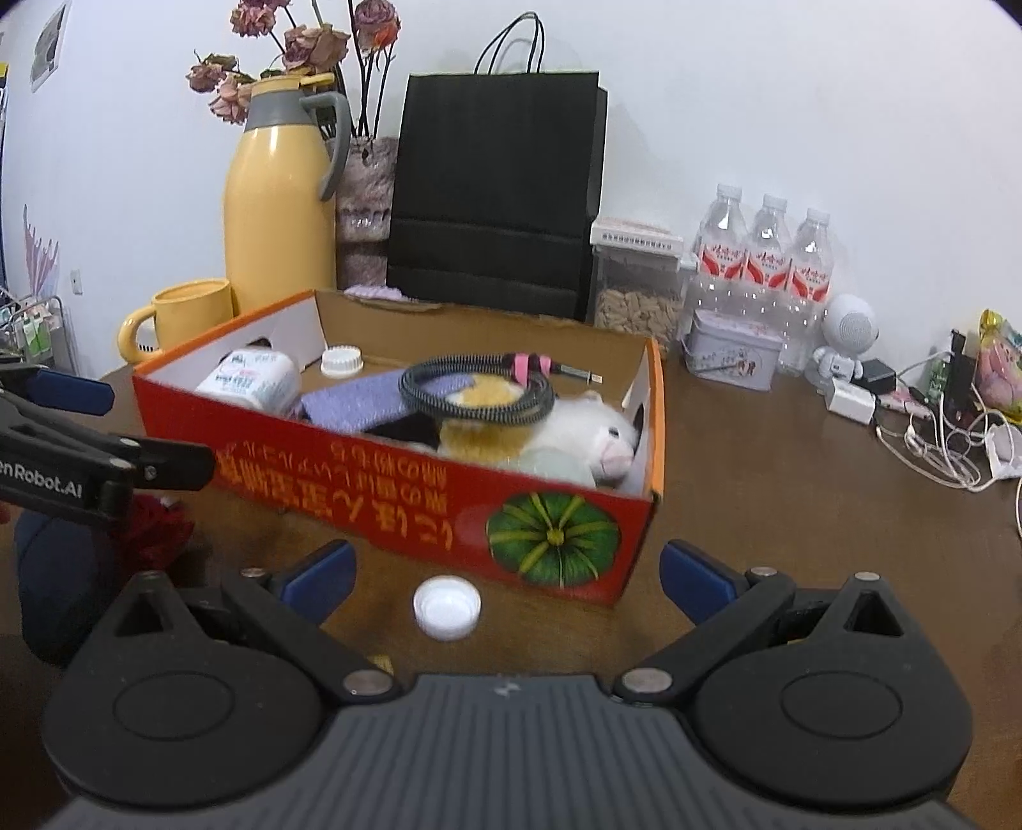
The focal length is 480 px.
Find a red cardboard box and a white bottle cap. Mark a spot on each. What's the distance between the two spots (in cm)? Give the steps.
Red cardboard box: at (409, 498), depth ~ 21.4 cm
White bottle cap: at (446, 606), depth ~ 20.0 cm
Offset in the image plane ~ 5.0 cm
Depth offset = 21.4 - 20.0 = 1.4 cm
Total distance = sqrt(offset in the image plane**2 + depth offset**2) = sqrt(5.0**2 + 1.4**2) = 5.2 cm
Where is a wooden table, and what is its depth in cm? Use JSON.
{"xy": [798, 511], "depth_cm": 29.6}
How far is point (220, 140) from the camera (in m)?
0.687
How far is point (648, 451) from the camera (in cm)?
22.5
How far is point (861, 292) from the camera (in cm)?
51.0
